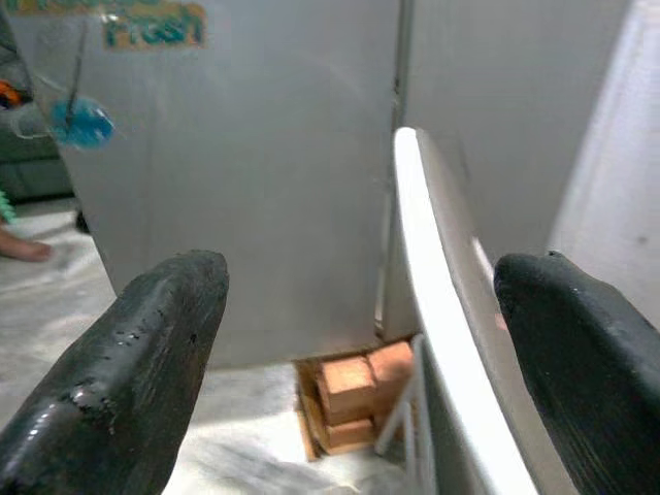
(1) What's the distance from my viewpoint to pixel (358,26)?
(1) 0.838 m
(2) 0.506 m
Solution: (2) 0.506 m
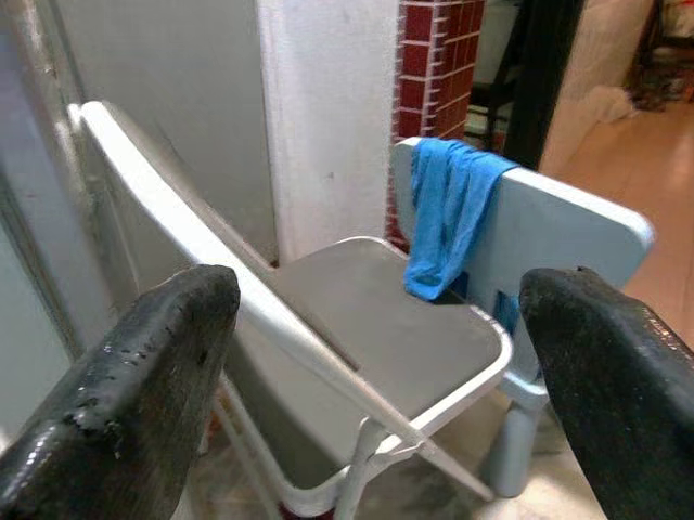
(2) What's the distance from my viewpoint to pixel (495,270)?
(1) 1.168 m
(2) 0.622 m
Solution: (2) 0.622 m
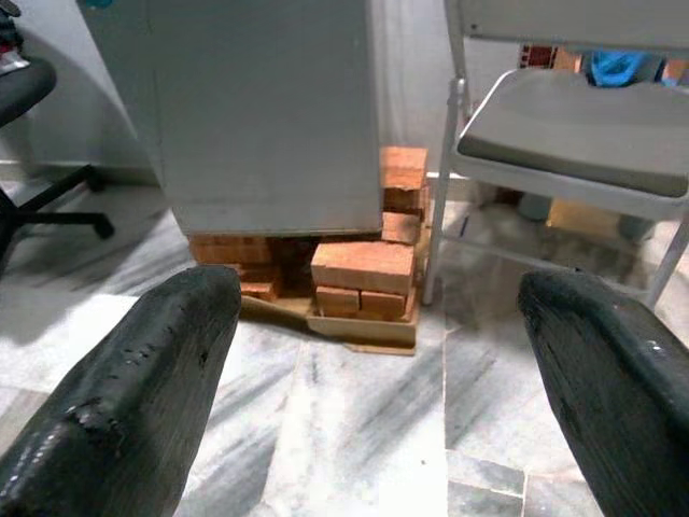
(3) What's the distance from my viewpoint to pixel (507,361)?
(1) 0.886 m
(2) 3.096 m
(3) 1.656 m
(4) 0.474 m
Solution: (1) 0.886 m
